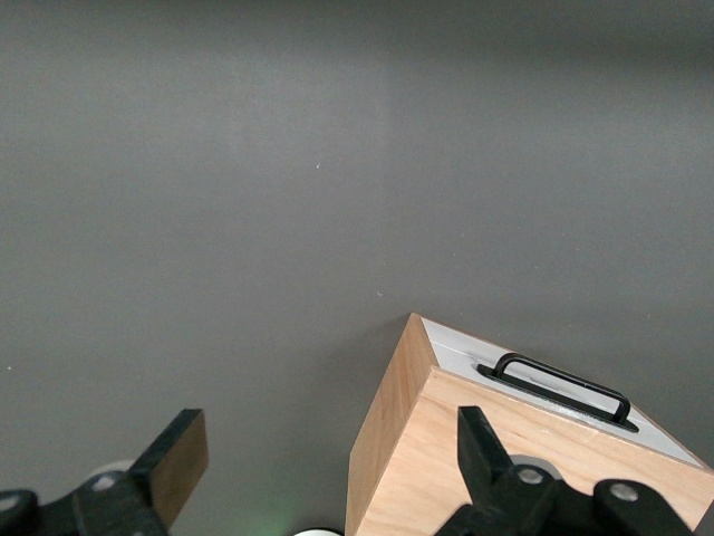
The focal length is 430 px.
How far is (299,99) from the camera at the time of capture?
1.951 ft

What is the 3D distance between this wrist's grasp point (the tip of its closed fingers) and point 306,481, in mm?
614

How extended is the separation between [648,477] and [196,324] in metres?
0.607

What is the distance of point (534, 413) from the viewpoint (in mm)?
448

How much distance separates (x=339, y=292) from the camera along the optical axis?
0.645 m

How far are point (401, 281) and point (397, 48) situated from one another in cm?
32.2

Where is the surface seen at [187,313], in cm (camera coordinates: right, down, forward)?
(-26.2, 6.1, 65.5)

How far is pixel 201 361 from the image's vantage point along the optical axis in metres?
0.669

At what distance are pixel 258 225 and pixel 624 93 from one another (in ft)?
1.772

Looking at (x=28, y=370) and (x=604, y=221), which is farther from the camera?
(x=28, y=370)

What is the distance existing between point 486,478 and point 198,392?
647mm

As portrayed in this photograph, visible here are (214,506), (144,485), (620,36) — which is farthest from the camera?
(214,506)

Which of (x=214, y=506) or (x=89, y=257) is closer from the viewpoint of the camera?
(x=89, y=257)

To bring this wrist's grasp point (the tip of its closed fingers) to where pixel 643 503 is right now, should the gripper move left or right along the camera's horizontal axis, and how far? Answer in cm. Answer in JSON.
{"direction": "right", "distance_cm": 7.1}

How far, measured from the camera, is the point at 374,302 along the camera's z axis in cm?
64.7

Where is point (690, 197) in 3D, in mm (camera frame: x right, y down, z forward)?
(469, -108, 610)

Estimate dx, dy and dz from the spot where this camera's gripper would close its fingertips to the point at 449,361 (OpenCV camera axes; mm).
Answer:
(110, 37, 320)

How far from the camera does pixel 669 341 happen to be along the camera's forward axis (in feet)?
2.131

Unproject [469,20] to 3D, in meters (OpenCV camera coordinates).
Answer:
(0.145, -0.336, 0.572)

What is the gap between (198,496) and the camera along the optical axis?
71.4 cm

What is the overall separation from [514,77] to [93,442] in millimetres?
851

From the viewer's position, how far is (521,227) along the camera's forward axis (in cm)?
62.2

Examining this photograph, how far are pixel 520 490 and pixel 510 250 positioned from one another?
22.24 inches

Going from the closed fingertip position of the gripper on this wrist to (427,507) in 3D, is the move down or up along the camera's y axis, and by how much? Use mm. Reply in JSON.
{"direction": "down", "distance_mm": 195}

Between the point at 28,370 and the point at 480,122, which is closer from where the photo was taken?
the point at 480,122

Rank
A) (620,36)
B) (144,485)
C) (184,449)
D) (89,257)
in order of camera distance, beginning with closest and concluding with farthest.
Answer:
(144,485)
(184,449)
(620,36)
(89,257)

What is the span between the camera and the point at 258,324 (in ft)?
2.152
